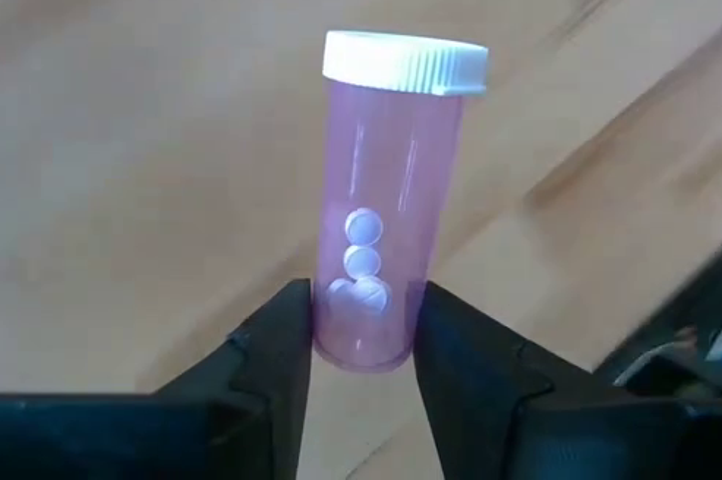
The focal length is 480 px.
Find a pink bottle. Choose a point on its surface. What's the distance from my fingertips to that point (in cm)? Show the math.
Where the fingertips would meet: at (369, 303), depth ~ 11.0 cm
Pink bottle: at (384, 217), depth ~ 8.7 cm
Ahead = object depth - fingertip depth = 8.7 - 11.0 = -2.3 cm
Right of the fingertips ~ 0.1 cm
Down from the fingertips ~ -2.0 cm
Total distance = sqrt(ahead**2 + right**2 + down**2) = sqrt((-2.3)**2 + 0.1**2 + (-2.0)**2) = 3.0 cm
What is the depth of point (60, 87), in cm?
11.1
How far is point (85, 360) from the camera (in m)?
0.129
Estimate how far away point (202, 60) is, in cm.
12.0
